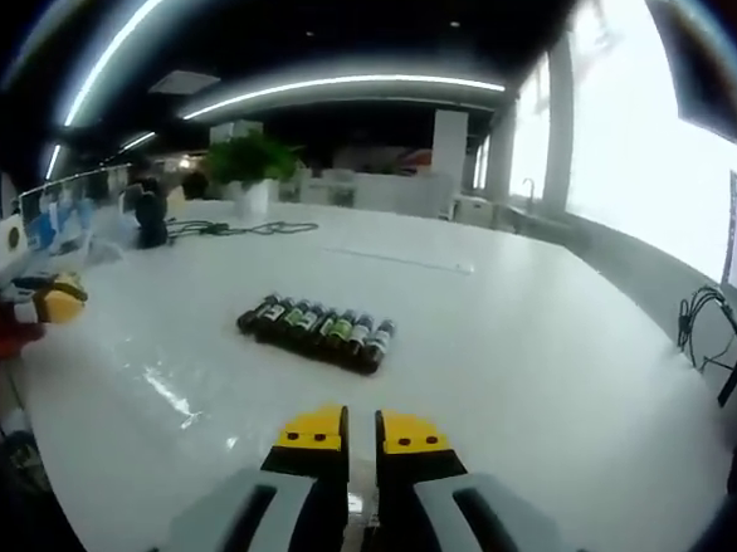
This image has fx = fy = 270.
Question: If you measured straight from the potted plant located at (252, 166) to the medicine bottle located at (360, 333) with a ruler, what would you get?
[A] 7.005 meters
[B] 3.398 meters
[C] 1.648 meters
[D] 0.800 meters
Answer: D

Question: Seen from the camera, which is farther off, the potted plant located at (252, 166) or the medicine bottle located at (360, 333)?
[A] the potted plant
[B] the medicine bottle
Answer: A

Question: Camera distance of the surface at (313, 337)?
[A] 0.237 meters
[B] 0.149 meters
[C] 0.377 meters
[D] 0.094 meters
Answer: A

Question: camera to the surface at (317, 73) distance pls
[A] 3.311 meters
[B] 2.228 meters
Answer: A

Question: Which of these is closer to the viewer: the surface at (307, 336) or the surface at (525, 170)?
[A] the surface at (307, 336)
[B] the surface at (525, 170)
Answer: A

